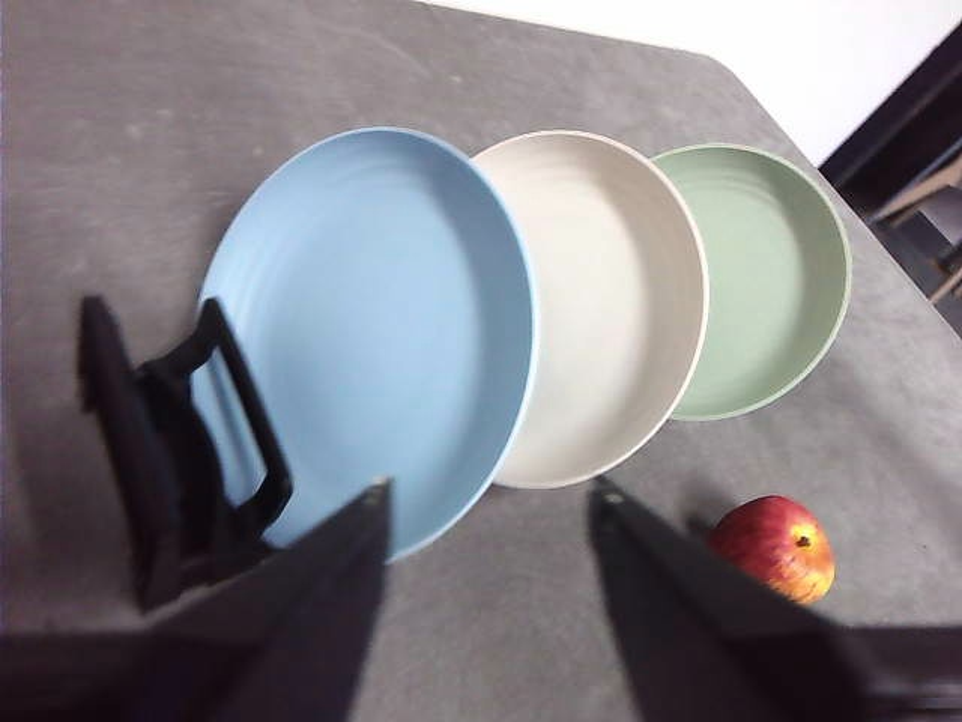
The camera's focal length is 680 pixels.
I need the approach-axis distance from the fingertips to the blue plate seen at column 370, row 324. 8.2 in in the pointing direction.
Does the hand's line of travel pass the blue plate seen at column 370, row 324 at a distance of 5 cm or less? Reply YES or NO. NO.
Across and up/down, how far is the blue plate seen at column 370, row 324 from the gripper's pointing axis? It's 2.4 in left and 1.1 in down.
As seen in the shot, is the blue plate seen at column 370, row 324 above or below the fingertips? The blue plate seen at column 370, row 324 appears above the fingertips in the shot.
